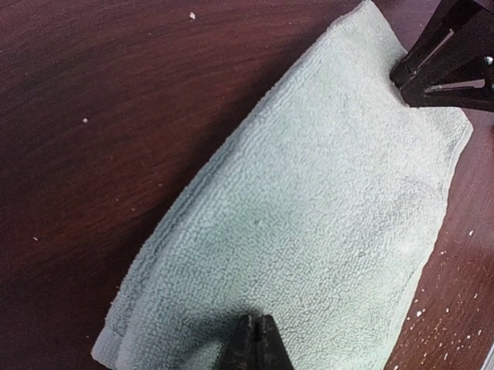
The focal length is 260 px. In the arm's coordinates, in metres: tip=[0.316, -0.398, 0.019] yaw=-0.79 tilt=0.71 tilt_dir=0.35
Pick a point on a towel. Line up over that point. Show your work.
Towel: pixel (307, 223)
Spot straight below the gripper: (248, 321)
Gap right in the image ~ 0.022 m
Gap up in the image ~ 0.042 m
Image right, in the arm's axes = (cos(yaw), sin(yaw)) = (cos(-0.79), sin(-0.79)) = (0.704, -0.710)
Image up, in the arm's axes = (-sin(yaw), cos(yaw)) = (0.710, 0.704)
Move = gap right * image right + gap up * image up = 0.022 * (0.704, -0.710) + 0.042 * (0.710, 0.704) = (0.045, 0.014) m
New position = tip + move = (0.316, -0.398) + (0.045, 0.014) = (0.361, -0.384) m
Distance to move = sqrt(0.045**2 + 0.014**2) = 0.047 m
Lined up already (within 0.02 m)? 0.047 >= 0.02, so no
